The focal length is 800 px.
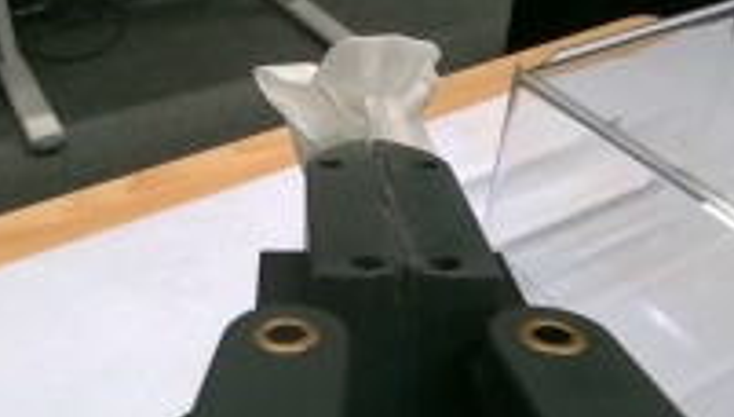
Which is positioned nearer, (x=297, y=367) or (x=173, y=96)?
(x=297, y=367)

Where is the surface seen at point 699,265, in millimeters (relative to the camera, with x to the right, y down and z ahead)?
(114, 19, 287)

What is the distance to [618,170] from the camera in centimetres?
30.2

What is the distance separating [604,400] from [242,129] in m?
1.59

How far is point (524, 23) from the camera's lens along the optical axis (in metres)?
1.61

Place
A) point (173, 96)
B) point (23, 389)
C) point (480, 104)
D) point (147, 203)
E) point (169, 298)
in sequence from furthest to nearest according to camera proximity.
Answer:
point (173, 96) → point (480, 104) → point (147, 203) → point (169, 298) → point (23, 389)

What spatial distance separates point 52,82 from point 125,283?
4.920ft

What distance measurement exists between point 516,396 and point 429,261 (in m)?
0.02

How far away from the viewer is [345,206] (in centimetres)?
9.8

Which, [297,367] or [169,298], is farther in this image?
[169,298]

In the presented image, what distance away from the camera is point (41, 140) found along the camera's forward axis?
149.4 centimetres

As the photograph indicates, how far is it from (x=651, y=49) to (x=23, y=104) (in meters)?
1.45

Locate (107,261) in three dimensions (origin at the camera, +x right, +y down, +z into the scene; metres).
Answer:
(-0.128, 0.026, 0.383)

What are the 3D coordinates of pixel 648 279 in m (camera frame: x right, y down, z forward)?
(0.105, 0.026, 0.311)

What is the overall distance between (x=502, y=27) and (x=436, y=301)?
6.741 feet

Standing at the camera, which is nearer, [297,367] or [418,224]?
[297,367]

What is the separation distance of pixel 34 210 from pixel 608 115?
0.995 feet

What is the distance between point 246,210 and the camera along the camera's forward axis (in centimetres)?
41.9

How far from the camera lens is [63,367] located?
0.33 metres

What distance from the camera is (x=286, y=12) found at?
2042 mm

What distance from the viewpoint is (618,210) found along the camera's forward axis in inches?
12.21

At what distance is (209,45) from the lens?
1.89 metres

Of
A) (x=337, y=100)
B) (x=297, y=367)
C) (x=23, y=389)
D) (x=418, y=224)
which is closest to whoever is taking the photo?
(x=297, y=367)
